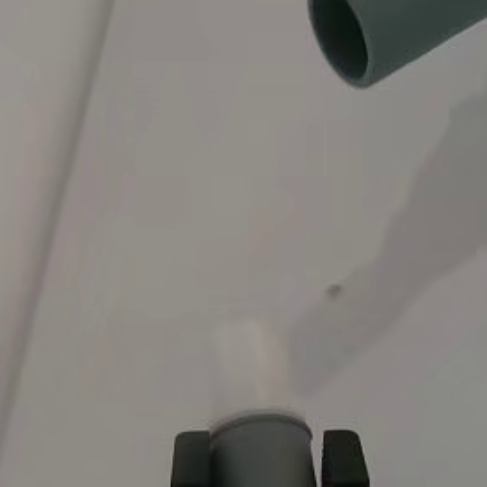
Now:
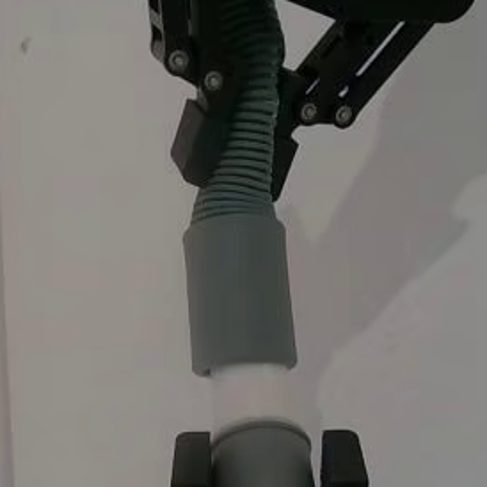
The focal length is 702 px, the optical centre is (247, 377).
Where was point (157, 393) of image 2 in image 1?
[234, 317]
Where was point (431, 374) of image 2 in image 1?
out of view
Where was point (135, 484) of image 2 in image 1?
[183, 401]
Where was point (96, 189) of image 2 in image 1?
[228, 92]
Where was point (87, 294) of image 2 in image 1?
[187, 195]
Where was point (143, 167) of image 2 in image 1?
[285, 86]
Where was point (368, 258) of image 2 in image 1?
out of view
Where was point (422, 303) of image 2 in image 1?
out of view
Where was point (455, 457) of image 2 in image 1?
out of view
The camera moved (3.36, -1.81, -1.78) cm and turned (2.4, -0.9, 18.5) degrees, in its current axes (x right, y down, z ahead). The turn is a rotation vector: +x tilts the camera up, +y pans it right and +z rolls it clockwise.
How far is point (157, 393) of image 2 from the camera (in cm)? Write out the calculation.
Match in image 1: (234, 317)
Lens distortion: small
Corrected for the turn = (234, 317) rotated by (-2.4, 0.9, -18.5) degrees = (231, 351)
Disparity in x = 231 − 157 = 74 px
Pixels from centre = 231 − 247 = -16 px
Depth = (focal length × move right − pixels from centre × move ahead) / disparity = (702 × 3.36 − (-16) × (-1.78)) / 74 = (2358.72 − 28.48) / 74 = 2330.24 / 74 = 31.5 cm
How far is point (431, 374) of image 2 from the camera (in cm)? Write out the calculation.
Match in image 1: out of view, so can't triangulate
Depth ≈ 24.8 cm
